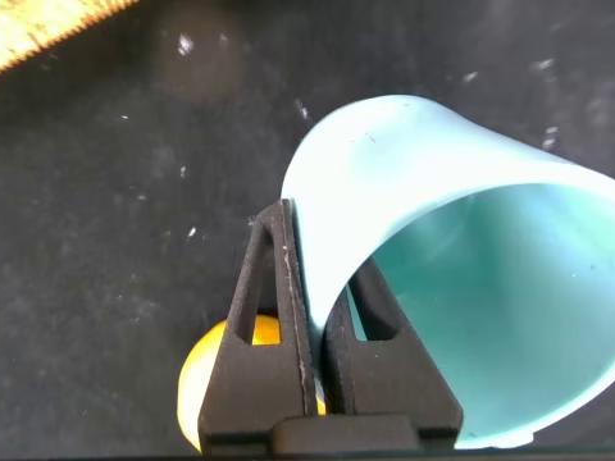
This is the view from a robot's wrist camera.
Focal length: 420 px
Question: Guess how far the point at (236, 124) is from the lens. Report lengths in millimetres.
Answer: 178

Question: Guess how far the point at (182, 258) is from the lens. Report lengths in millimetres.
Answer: 192

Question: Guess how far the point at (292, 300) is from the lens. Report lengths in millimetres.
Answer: 81

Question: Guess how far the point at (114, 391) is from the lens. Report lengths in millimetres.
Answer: 206

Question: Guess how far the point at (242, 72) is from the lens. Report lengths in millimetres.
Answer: 172

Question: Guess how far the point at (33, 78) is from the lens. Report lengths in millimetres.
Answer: 153

